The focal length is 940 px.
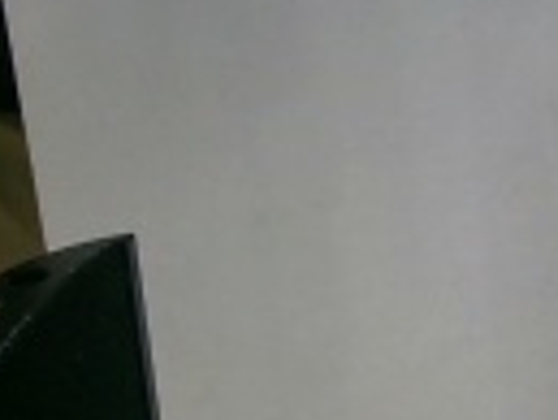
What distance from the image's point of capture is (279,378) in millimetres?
289

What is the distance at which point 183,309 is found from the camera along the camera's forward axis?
29.4 centimetres

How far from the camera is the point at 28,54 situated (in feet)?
0.989

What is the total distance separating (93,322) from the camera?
94mm

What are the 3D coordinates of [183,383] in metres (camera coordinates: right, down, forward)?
(-0.027, 0.052, 0.295)

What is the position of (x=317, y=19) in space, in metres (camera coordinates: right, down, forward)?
(0.012, -0.057, 0.283)

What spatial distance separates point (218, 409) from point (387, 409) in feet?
0.166

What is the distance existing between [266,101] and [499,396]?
112 mm

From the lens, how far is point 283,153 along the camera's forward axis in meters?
0.287

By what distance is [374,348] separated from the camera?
28.3 centimetres

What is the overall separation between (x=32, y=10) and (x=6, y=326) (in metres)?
0.232

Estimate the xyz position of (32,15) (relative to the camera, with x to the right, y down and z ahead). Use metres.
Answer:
(-0.071, -0.058, 0.301)

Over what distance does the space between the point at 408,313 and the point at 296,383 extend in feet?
0.130

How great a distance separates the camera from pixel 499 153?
0.897ft

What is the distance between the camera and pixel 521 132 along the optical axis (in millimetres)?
272

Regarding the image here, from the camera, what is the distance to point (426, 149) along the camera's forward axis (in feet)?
0.912

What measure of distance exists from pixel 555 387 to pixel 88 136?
159 mm
